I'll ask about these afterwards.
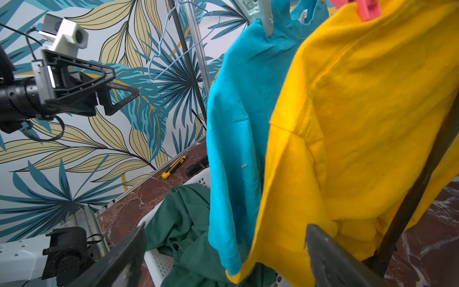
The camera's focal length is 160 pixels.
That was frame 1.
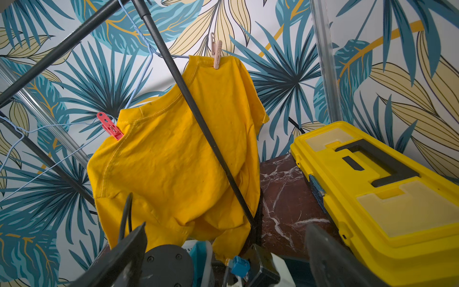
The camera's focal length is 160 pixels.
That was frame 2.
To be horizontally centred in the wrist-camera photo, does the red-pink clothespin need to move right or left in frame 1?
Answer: Left
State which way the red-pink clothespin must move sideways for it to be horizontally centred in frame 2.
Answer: Right
